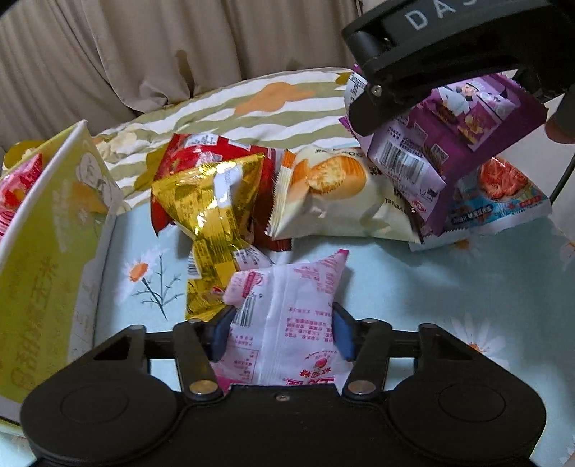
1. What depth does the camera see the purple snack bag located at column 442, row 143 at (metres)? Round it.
About 0.11 metres.
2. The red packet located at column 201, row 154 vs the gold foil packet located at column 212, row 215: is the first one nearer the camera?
Nope.
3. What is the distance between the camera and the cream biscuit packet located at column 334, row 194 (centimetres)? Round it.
Somewhere near 17 centimetres.
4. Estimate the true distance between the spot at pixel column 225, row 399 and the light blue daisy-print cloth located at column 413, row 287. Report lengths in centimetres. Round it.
Approximately 16 centimetres.
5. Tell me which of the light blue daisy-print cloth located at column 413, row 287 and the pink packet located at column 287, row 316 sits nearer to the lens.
The pink packet, it seems.
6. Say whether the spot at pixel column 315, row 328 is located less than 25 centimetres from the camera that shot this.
Yep.
